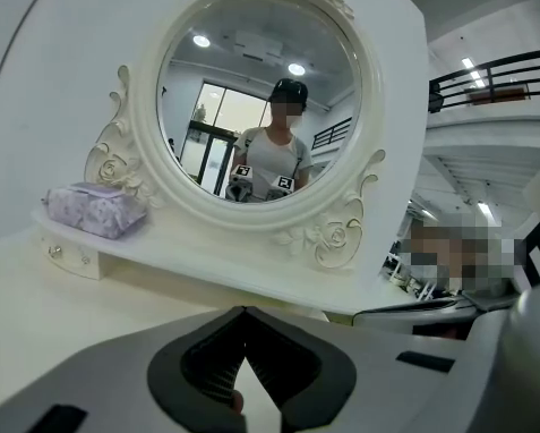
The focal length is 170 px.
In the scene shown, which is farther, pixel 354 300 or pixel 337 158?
pixel 337 158

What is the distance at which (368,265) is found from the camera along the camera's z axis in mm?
478

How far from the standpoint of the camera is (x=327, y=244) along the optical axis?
0.36 meters

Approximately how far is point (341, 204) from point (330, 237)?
76 millimetres

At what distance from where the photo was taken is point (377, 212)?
437mm

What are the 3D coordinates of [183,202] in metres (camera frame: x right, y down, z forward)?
(-0.160, -0.028, 0.295)

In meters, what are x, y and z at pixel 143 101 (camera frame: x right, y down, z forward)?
(-0.235, -0.229, 0.241)

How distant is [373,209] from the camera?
42.9 cm

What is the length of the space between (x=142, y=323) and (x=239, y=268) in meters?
0.18

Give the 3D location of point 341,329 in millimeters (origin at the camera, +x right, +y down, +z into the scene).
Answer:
(37, 54, 73)

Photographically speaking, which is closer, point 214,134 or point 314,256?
point 314,256

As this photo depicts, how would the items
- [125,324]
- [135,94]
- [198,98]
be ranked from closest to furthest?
[125,324] < [135,94] < [198,98]

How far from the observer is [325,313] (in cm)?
27.6

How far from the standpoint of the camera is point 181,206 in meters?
0.30

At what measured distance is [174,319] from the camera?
0.718 feet

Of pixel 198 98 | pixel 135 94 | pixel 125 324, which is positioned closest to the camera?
pixel 125 324

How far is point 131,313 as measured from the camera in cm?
18.5

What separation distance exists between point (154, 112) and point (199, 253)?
11.67 inches

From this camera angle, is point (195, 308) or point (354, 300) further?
point (354, 300)

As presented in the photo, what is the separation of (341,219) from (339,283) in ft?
0.48

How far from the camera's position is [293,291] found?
0.900 ft

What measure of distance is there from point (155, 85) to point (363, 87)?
1.502 feet

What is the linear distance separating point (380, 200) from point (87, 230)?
637mm
